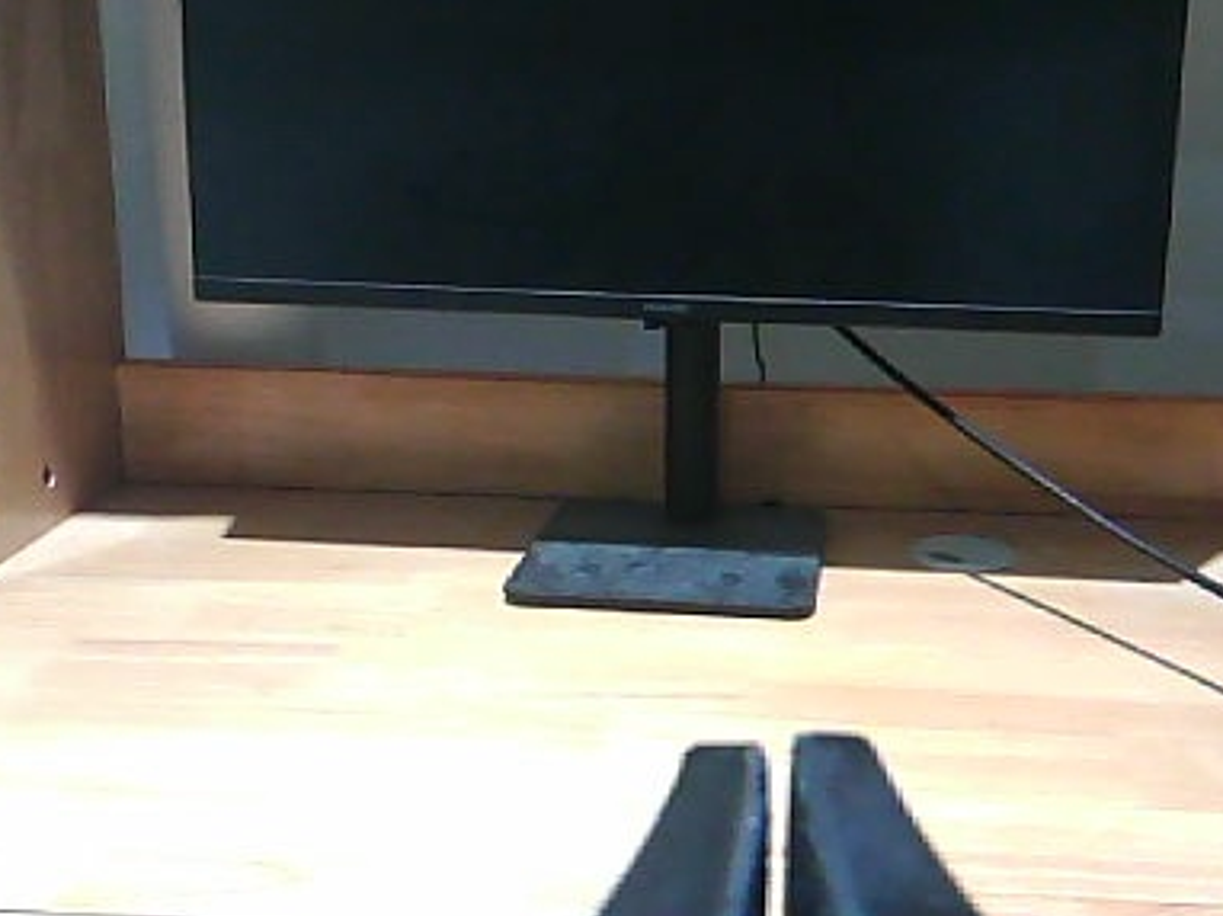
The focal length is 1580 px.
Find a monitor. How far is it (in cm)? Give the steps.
Pixel: (683, 27)
Edges: (190, 179), (1173, 179)
Span in pixels = 1173 − 190 = 983 px
Real span ≈ 54.9 cm
Depth = focal length × real span / span in pixels = 1580 × 54.9 / 983 = 88.2 cm
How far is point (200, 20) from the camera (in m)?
0.873
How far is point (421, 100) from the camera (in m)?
0.882
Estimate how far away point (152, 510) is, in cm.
100.4
